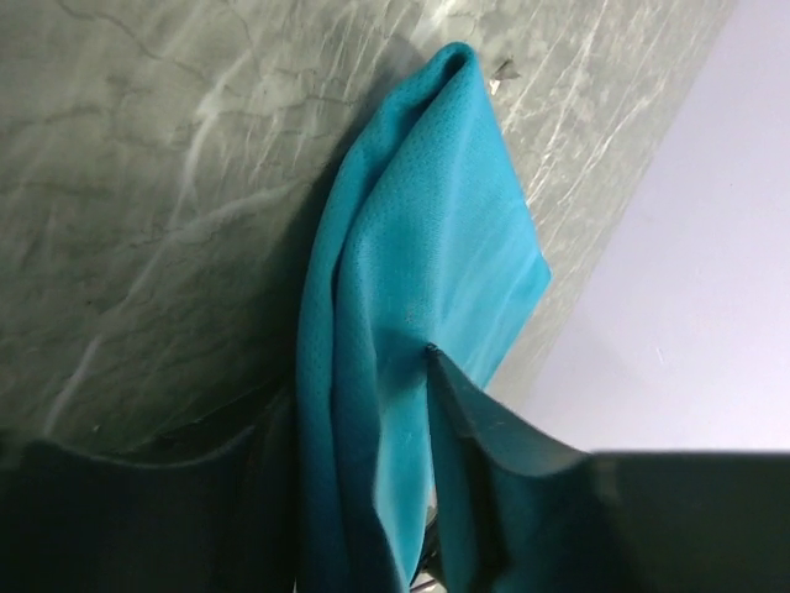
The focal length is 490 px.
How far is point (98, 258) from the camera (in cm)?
7.7
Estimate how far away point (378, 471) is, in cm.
12.5
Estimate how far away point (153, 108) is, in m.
0.073
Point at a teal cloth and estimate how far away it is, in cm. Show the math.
Location: (426, 253)
Opposite edges: (301, 537), (494, 115)
Size in pixels = √((494 − 301)² + (537 − 115)²) = 464 px
True size ≈ 12.4 cm
Depth = focal length × true size / size in pixels = 490 × 12.4 / 464 = 13.1 cm
